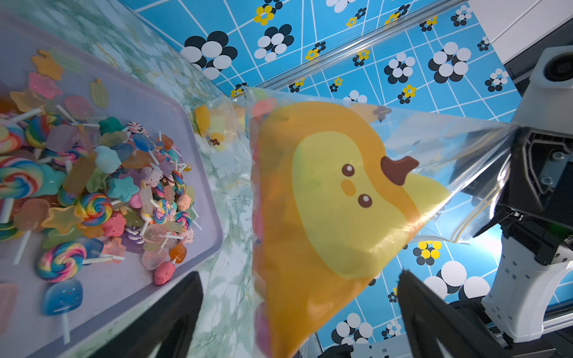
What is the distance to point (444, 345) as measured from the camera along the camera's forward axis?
6.0 centimetres

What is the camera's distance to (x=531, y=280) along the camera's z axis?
27.9cm

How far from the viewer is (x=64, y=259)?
0.159 m

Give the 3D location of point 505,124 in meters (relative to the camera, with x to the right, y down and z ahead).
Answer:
(0.152, -0.029, 0.145)

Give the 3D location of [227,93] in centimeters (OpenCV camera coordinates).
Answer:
(-26.6, -27.2, 77.5)

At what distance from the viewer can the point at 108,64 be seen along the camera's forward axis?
261 millimetres

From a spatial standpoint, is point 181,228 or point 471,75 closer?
point 181,228

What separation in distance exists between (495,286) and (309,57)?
2.575 feet

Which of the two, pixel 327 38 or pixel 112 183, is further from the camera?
pixel 327 38

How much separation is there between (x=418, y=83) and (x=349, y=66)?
26.6 centimetres

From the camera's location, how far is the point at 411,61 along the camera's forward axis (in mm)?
777

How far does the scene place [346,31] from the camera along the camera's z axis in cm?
71.8

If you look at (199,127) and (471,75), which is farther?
(471,75)

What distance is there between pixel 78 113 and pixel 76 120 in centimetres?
1.1

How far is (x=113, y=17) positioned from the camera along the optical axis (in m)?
0.318

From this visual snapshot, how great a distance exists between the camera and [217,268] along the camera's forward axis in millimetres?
353

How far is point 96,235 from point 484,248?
1.028 metres
